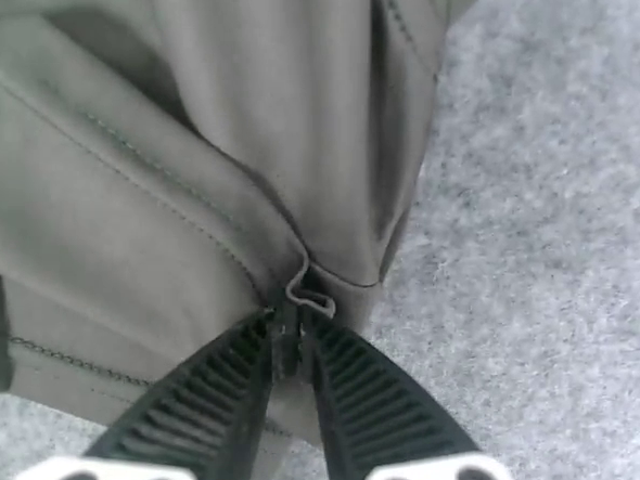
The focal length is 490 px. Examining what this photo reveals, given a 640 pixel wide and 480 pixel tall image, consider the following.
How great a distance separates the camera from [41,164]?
12.1 cm

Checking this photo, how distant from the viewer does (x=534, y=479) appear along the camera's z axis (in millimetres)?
163

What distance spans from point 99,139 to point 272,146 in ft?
0.14

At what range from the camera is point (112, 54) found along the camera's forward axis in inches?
4.77

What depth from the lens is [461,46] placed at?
0.13 metres

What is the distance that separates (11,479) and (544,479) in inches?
6.73

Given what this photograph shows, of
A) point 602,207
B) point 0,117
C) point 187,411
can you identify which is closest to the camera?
point 187,411

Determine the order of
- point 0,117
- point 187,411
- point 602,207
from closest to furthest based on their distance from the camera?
point 187,411, point 0,117, point 602,207

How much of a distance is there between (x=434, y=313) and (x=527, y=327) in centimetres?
3.0

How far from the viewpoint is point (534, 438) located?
15.9 cm

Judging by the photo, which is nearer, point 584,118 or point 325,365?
point 325,365

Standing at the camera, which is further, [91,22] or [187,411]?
[91,22]

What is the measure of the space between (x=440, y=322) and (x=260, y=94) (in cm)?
8.3

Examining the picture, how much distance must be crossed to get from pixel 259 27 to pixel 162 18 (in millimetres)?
23

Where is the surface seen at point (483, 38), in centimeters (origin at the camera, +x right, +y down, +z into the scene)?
(4.3, -5.3, 12.7)

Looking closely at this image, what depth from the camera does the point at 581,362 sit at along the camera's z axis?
0.15 m

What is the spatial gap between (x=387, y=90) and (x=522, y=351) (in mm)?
90

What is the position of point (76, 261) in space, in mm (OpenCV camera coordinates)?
(-62, 6, 127)

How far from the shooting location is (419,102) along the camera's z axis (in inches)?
4.79

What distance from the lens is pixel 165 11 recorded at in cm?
11.4

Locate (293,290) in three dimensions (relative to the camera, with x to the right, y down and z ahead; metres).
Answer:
(-0.007, 0.014, 0.134)

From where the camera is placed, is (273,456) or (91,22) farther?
(273,456)

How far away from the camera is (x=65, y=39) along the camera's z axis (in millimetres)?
115
